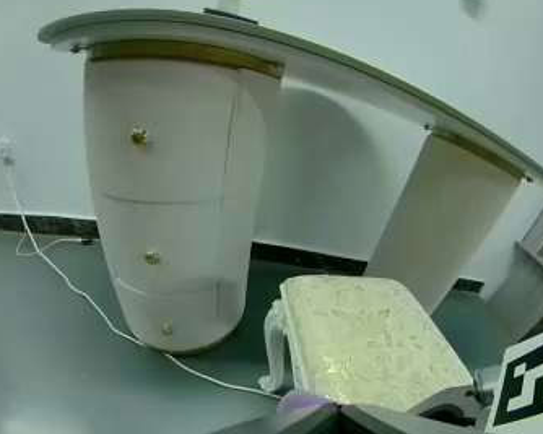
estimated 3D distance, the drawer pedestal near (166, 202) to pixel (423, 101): 0.455 meters
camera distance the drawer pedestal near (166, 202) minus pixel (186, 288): -0.101 meters
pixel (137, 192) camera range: 0.426 meters
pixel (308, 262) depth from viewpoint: 1.123 meters
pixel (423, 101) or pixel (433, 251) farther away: Pixel (433, 251)
